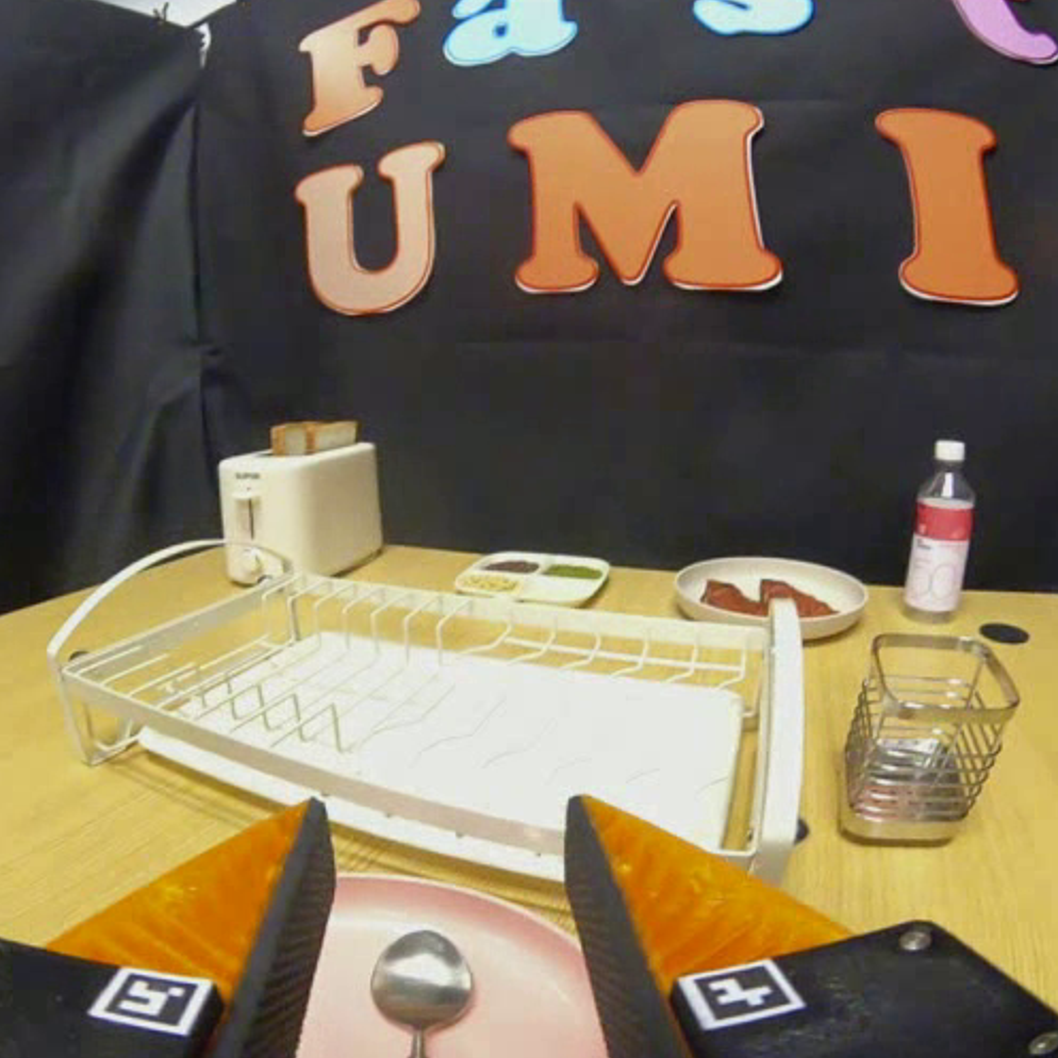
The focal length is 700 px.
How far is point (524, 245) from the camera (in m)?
0.826
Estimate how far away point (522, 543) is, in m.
0.924
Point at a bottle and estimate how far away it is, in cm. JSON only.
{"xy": [939, 533], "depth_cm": 50.9}
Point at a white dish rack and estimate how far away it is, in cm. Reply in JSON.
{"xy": [424, 722], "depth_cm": 40.1}
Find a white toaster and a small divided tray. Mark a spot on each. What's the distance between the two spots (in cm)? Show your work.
White toaster: pixel (301, 507), depth ≈ 67.3 cm
Small divided tray: pixel (531, 575), depth ≈ 70.3 cm
Difference in the image plane ≈ 24.2 cm
Depth difference = 70.3 - 67.3 = 3.0 cm
Distance = sqrt(difference in the image plane^2 + depth difference^2) = sqrt(24.2^2 + 3.0^2) = 24.4 cm
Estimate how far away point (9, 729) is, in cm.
38.1
